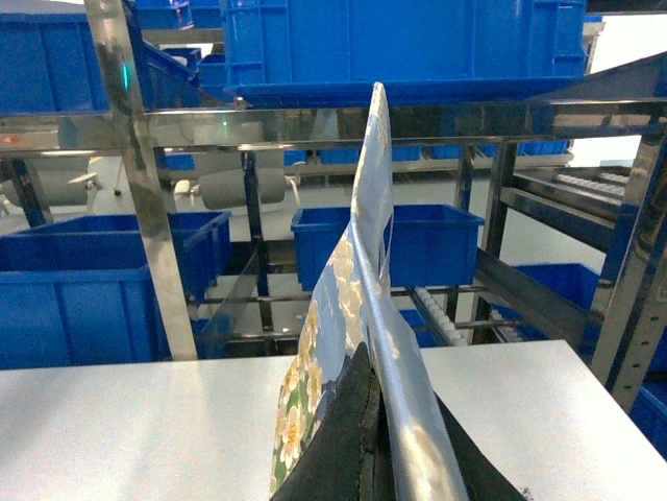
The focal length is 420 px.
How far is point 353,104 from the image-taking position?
50.7cm

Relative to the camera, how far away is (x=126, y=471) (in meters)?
0.458

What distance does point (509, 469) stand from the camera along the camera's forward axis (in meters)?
0.450

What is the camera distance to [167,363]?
1.974 ft

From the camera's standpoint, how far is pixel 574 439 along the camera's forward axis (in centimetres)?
48.1

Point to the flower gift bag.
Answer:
[360, 313]

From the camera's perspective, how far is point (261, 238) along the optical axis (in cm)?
128.4

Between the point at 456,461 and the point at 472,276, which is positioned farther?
the point at 472,276

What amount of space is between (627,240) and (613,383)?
11.59 inches

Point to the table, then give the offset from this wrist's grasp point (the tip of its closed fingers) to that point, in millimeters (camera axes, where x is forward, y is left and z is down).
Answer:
[136, 418], offset (420, 269, 177)

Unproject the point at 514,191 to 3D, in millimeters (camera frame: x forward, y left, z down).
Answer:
(1159, -473, -185)

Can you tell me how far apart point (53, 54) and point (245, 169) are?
53.7 cm

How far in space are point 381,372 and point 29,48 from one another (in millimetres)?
886

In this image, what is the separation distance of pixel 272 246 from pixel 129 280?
2.314 ft

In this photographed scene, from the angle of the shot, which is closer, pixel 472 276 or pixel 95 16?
pixel 95 16

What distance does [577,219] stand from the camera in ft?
2.883

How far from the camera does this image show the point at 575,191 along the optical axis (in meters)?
0.954

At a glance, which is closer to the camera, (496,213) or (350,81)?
(350,81)

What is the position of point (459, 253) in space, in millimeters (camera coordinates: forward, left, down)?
(1035, -286, -13)
